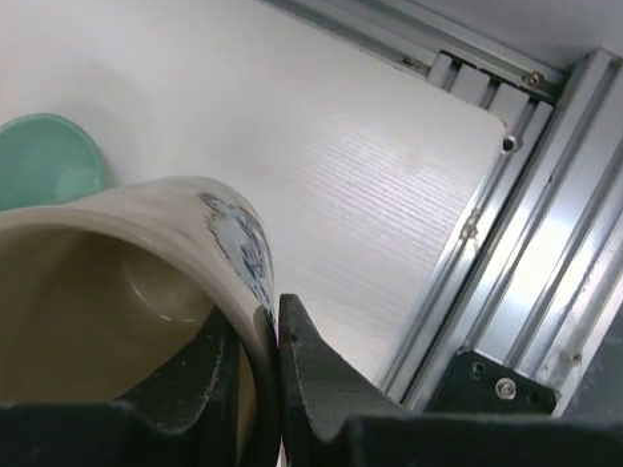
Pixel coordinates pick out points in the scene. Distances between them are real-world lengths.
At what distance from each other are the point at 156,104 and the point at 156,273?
206mm

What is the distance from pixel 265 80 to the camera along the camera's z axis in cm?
36.1

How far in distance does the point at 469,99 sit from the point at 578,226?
4.41 inches

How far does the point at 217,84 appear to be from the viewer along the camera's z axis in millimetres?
362

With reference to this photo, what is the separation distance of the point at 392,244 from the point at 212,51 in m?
0.18

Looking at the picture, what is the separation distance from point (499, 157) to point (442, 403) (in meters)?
0.17

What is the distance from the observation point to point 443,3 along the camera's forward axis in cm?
37.0

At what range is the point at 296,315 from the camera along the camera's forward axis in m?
0.12

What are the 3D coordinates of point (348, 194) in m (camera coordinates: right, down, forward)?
(0.025, -0.026, 0.360)

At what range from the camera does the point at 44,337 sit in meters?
0.16

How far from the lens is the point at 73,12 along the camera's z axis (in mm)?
363

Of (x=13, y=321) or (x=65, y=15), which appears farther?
(x=65, y=15)

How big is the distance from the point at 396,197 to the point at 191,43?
0.589 feet

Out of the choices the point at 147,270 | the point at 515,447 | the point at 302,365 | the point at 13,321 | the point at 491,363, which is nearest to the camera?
the point at 515,447

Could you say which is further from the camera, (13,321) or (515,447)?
(13,321)

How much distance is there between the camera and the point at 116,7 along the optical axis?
363 millimetres

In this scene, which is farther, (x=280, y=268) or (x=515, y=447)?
(x=280, y=268)

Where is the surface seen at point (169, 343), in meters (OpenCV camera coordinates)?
(-0.053, 0.042, 0.193)

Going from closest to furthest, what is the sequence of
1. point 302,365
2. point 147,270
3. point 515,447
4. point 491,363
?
point 515,447, point 302,365, point 147,270, point 491,363

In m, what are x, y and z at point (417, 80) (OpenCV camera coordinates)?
(0.072, -0.104, 0.360)

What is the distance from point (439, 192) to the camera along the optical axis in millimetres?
360

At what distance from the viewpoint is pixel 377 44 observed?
1.215ft

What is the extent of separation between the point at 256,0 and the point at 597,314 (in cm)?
31.2
